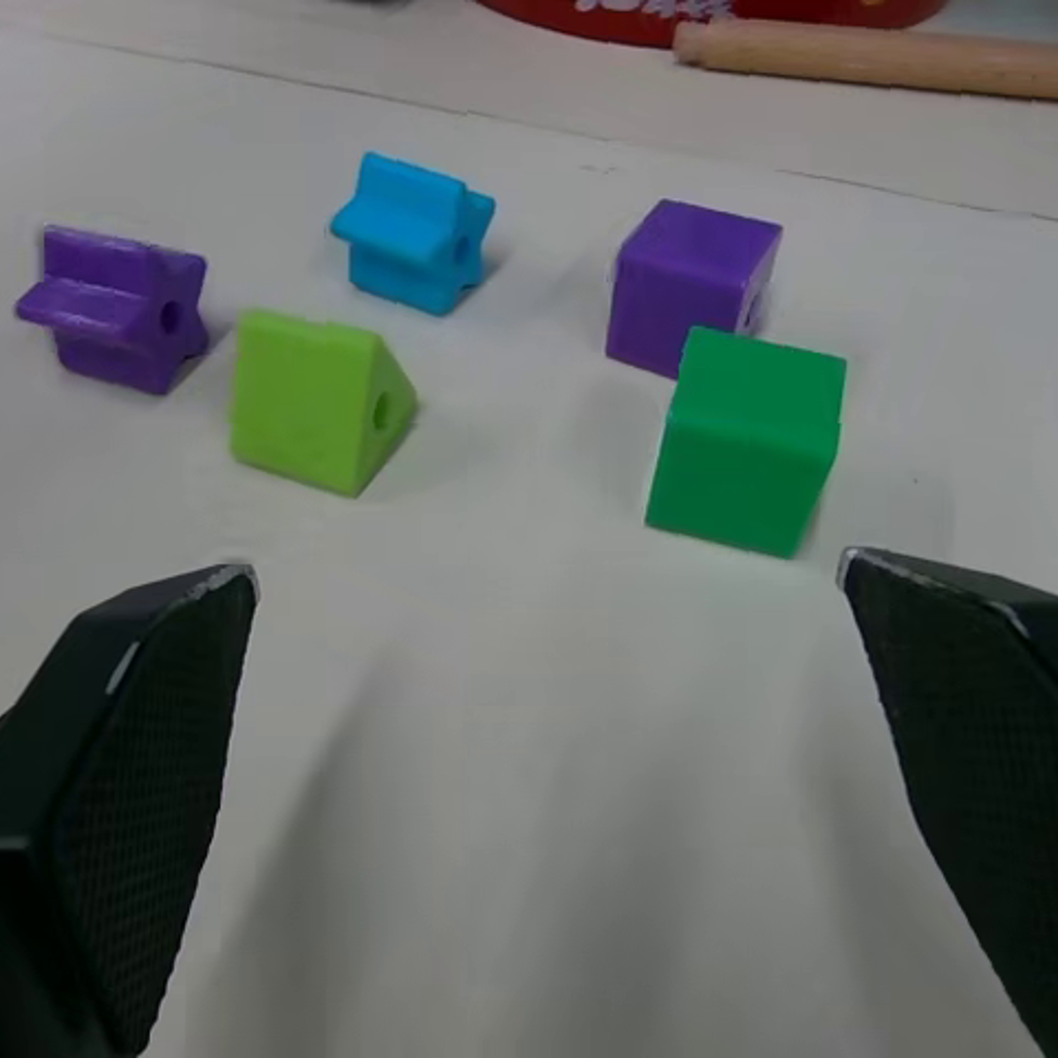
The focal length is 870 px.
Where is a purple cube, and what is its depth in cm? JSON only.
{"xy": [697, 278], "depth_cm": 18.2}
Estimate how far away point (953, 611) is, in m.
0.08
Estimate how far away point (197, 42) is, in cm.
37.1
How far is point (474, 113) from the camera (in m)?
0.32
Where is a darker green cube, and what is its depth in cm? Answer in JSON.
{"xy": [748, 437], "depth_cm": 14.9}
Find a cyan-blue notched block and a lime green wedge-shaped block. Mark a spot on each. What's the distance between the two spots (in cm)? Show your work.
Cyan-blue notched block: pixel (415, 232), depth: about 20.3 cm
Lime green wedge-shaped block: pixel (316, 400), depth: about 16.9 cm
Difference in the image plane: about 4.7 cm
Depth difference = 20.3 - 16.9 = 3.4 cm
Straight-line distance = sqrt(difference in the image plane^2 + depth difference^2) = sqrt(4.7^2 + 3.4^2) = 5.8 cm
